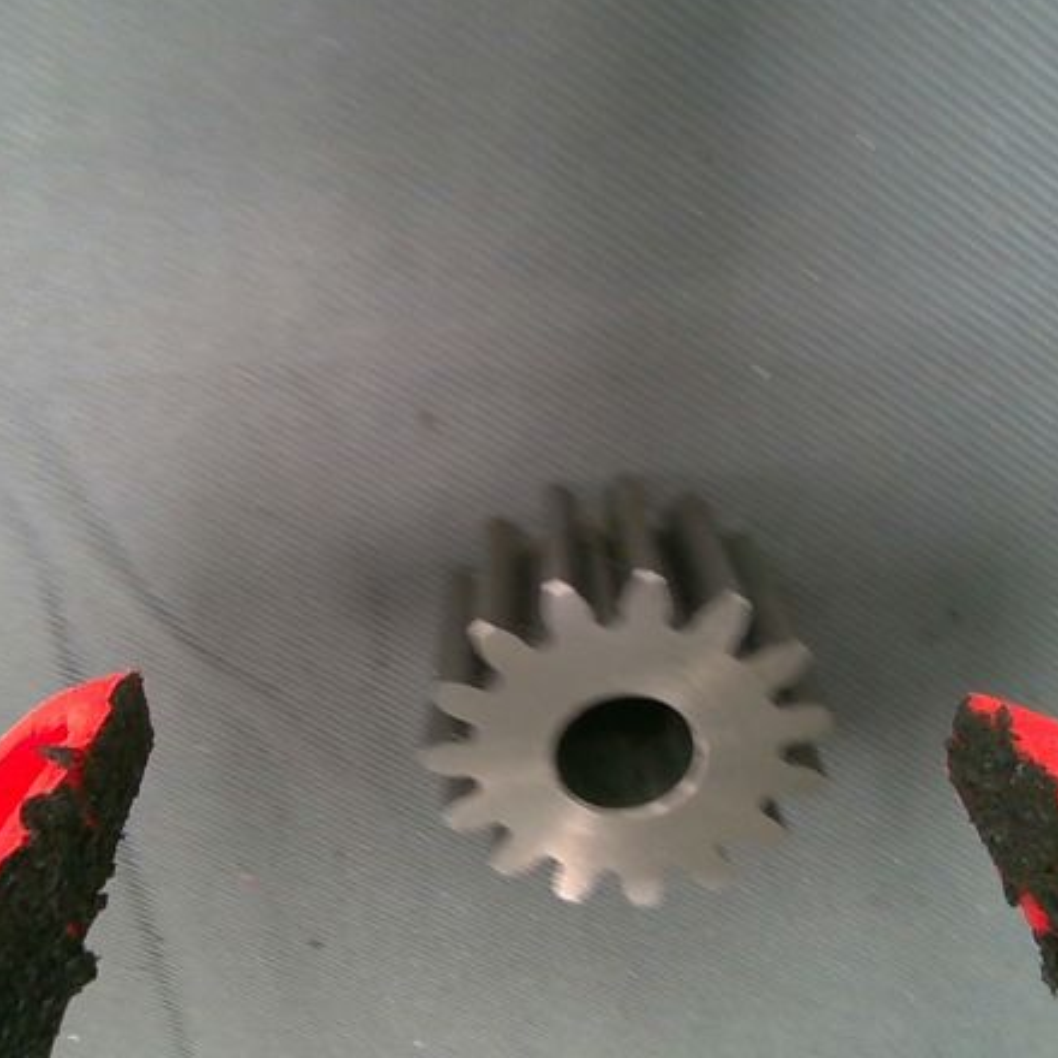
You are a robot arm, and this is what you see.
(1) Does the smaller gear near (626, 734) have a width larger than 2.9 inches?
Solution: no
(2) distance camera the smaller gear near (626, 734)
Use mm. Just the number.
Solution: 107
